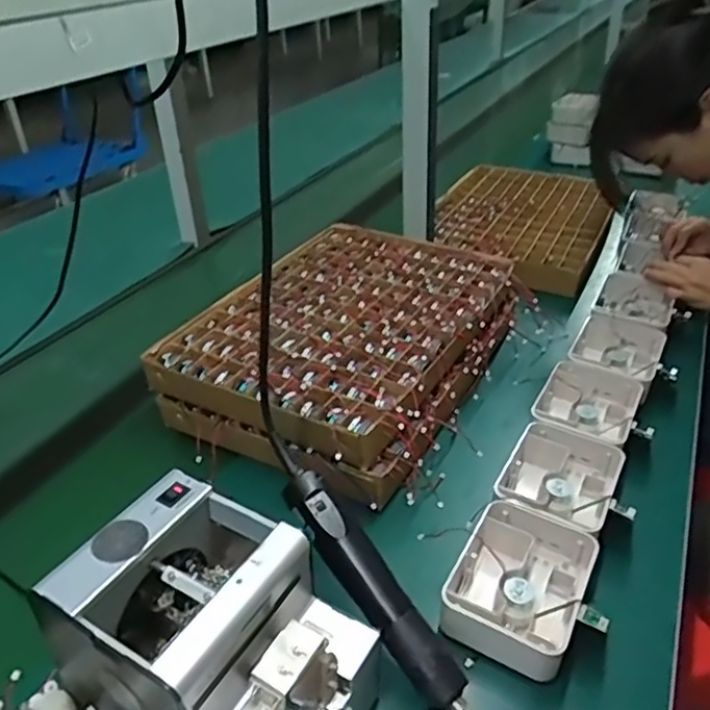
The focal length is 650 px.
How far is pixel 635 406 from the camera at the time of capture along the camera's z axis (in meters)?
0.740

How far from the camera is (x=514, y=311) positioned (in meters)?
0.854

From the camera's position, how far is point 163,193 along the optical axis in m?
1.150

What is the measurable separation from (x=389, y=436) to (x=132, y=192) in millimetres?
785

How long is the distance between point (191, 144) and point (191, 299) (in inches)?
10.69

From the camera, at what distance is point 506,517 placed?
23.02 inches

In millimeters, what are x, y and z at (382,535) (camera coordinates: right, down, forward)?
(26, 173, 623)

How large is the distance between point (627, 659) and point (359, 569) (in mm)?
221

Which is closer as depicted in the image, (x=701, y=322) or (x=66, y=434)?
(x=66, y=434)

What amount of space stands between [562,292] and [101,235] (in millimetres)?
802

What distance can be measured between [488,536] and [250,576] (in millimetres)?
256

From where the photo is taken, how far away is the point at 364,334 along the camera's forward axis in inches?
29.05

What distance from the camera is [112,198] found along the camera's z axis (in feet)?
3.753

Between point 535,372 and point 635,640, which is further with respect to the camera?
point 535,372

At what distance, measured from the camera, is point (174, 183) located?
1133 millimetres

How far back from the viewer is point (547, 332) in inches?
34.23

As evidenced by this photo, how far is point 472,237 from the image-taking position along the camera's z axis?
1.044 metres

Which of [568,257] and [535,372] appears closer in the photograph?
[535,372]

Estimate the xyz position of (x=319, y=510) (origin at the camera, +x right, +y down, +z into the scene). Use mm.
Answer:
(-28, 122, 510)

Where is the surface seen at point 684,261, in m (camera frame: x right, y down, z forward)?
(0.447, -0.126, 0.882)

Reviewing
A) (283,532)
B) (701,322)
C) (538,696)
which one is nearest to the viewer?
(283,532)

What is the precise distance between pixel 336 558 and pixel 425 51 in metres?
0.639

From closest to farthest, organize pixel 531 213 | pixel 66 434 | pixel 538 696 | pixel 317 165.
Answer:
pixel 538 696 < pixel 66 434 < pixel 531 213 < pixel 317 165
